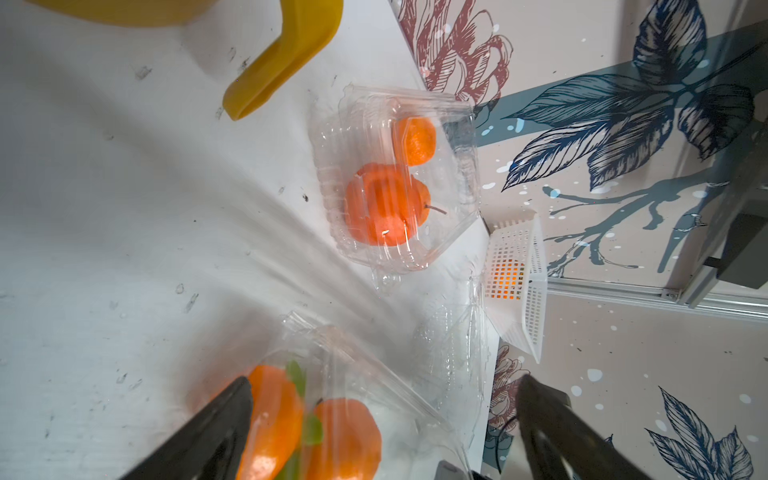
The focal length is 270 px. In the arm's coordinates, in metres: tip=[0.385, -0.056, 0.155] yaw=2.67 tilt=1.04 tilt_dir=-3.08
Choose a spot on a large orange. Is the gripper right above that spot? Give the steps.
Large orange: pixel (388, 199)
Spot straight below the gripper: (205, 316)
Offset right in the picture: about 0.115 m
Offset up in the picture: about 0.076 m
Picture right, in the arm's axes = (cos(yaw), sin(yaw)) = (cos(2.67), sin(2.67)) = (-0.891, 0.454)
Picture up, in the arm's axes = (-sin(yaw), cos(yaw)) = (-0.454, -0.891)
Move = offset right * picture right + offset up * picture up = 0.115 * (-0.891, 0.454) + 0.076 * (-0.454, -0.891) = (-0.137, -0.016) m
New position = tip + move = (0.385, -0.056) + (-0.137, -0.016) = (0.248, -0.072) m
Length of the move = sqrt((-0.137)^2 + (-0.016)^2) = 0.138 m
Lined up (within 0.02 m)? 0.138 >= 0.02, so no
